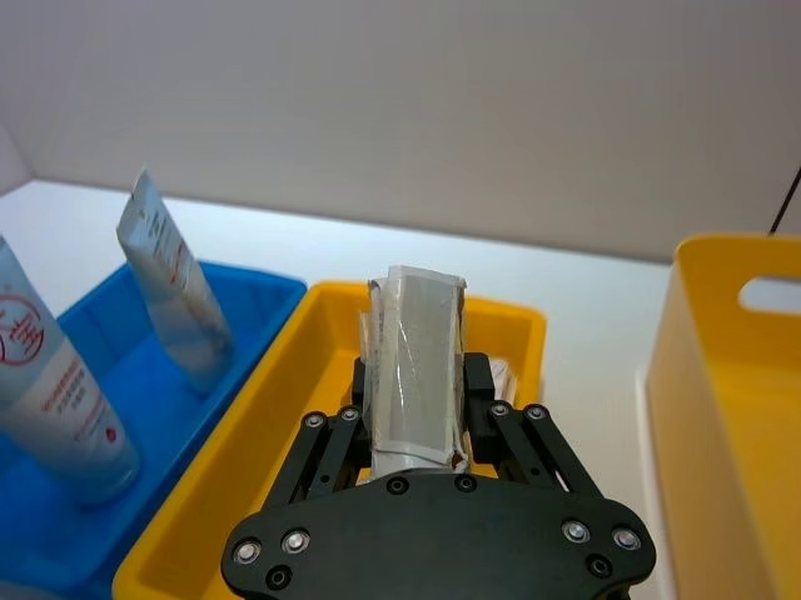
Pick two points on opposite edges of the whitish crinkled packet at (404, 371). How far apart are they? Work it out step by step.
Actual size ≈ 2.9 cm
Edge pixels: (365, 372), (462, 370)
Size in the image = sqrt((462 - 365)^2 + (372 - 370)^2) = 97 px
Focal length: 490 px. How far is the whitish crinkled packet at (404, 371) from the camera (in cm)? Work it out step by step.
Distance from the camera = focal length * actual size / size in the image = 490 * 2.9 / 97 = 14.6 cm
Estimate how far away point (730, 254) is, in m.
0.314
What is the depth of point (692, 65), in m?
0.345
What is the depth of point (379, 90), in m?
0.446
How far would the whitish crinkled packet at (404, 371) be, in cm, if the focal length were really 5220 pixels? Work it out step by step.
Distance from the camera = focal length * actual size / size in the image = 5220 * 2.9 / 97 = 156.1 cm
